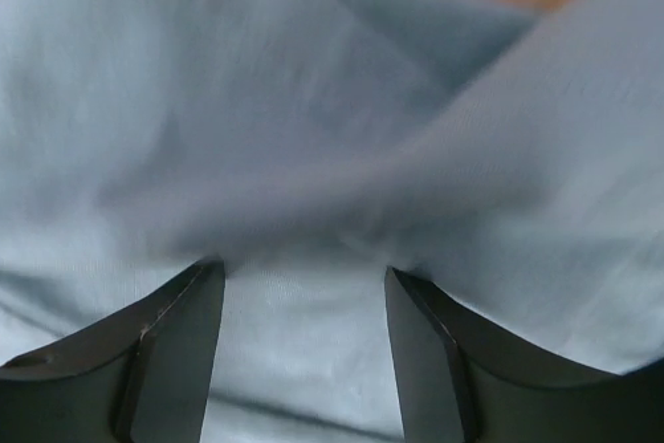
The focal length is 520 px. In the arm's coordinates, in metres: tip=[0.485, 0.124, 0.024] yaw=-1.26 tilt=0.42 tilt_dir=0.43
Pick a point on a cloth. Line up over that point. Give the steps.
Cloth: at (137, 86)
Going straight down, the gripper lands at: (301, 267)
Error right in the image: about -0.041 m
Error up in the image: about 0.051 m
Image right, in the arm's axes = (cos(yaw), sin(yaw)) = (cos(-1.26), sin(-1.26)) = (0.306, -0.952)
Image up, in the arm's axes = (-sin(yaw), cos(yaw)) = (0.952, 0.306)
Move = error right * image right + error up * image up = -0.041 * (0.306, -0.952) + 0.051 * (0.952, 0.306) = (0.036, 0.055) m
New position = tip + move = (0.485, 0.124) + (0.036, 0.055) = (0.521, 0.179) m
Distance to move = sqrt(0.036^2 + 0.055^2) = 0.066 m
Lined up before moving (within 0.02 m)? 0.066 >= 0.02, so no
